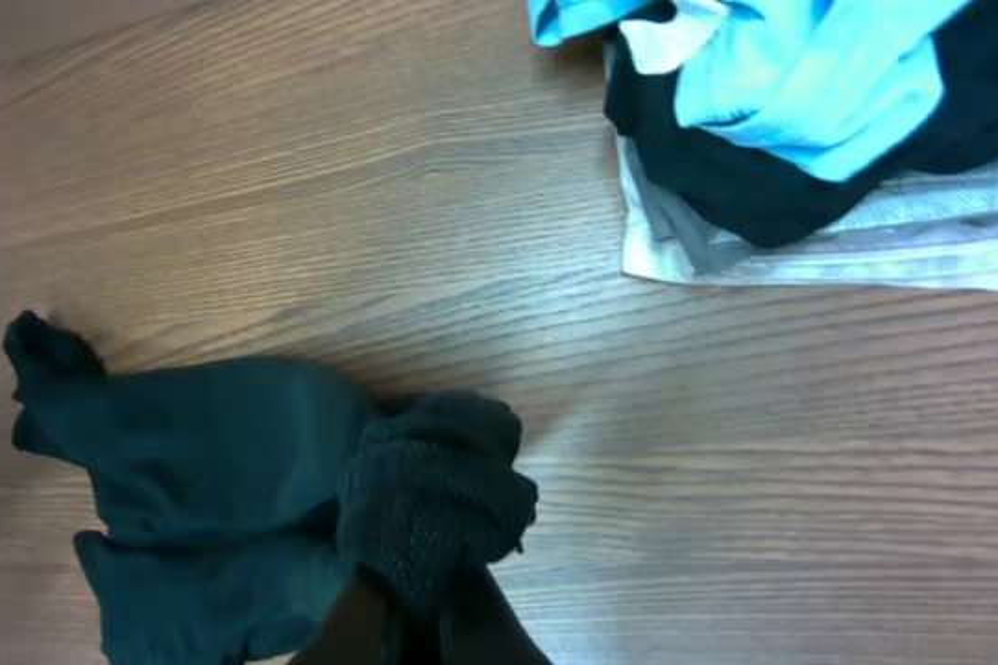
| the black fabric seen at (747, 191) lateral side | right |
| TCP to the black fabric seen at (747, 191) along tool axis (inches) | 7.8 |
